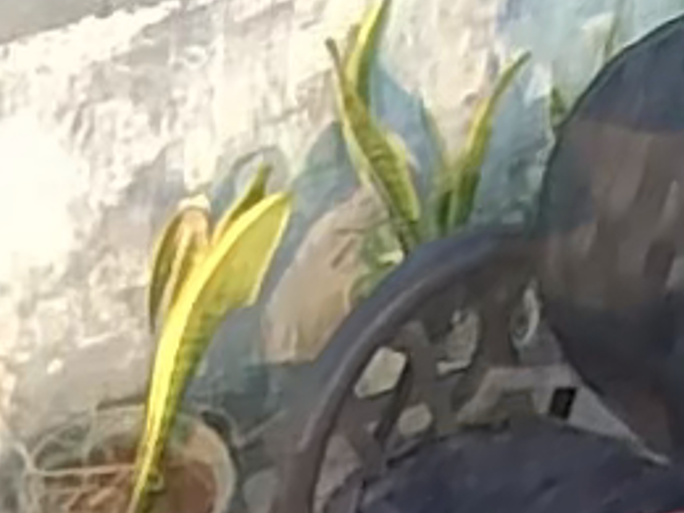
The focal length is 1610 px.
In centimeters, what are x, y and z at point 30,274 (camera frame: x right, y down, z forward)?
(-31.8, 1.9, 165.5)

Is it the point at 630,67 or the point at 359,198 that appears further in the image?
the point at 359,198

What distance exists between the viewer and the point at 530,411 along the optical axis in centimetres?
162.4

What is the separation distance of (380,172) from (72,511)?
1.634ft

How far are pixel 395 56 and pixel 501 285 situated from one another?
0.438m

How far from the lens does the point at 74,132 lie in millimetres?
1592

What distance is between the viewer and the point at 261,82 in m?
1.736

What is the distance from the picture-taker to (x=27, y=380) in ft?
5.622

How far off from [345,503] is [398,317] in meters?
0.182

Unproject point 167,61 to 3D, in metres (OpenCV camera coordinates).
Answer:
(-0.178, -0.198, 1.640)

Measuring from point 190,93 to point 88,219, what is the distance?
0.551ft

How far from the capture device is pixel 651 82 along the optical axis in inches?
57.72

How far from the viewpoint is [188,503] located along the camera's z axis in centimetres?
171.5

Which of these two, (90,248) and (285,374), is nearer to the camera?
(90,248)

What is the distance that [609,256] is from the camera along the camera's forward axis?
4.962 feet

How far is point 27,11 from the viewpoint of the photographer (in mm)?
1509

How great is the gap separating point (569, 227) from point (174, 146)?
0.441m

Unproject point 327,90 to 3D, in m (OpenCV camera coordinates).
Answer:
(-0.016, -0.189, 1.829)

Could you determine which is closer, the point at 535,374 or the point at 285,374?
the point at 535,374

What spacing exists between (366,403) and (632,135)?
0.348m

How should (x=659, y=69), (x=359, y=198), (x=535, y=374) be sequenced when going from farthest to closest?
(x=359, y=198) > (x=535, y=374) > (x=659, y=69)

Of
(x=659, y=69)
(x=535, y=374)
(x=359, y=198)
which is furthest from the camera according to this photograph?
(x=359, y=198)

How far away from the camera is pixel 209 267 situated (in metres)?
1.491
